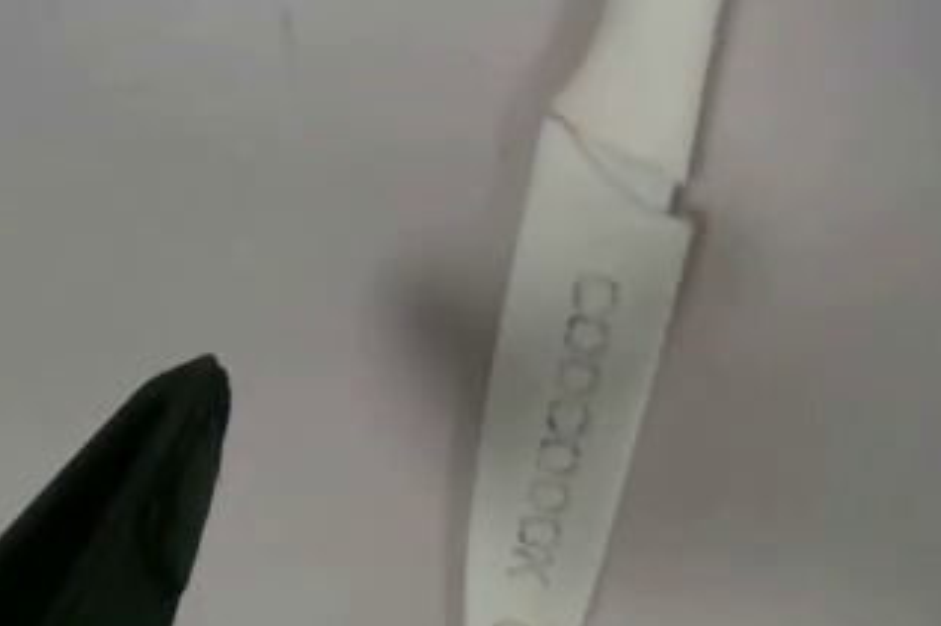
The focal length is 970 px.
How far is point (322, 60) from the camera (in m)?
0.14
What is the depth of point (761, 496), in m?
0.16
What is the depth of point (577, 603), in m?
0.17
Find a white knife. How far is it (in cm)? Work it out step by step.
Position in the image: (604, 229)
Endpoints: (509, 291), (666, 324)
Span in the image = √((666 - 509)² + (324 - 291)²) = 160 px
Real span ≈ 2.5 cm
Distance = focal length × real span / span in the image = 970 × 2.5 / 160 = 15.2 cm
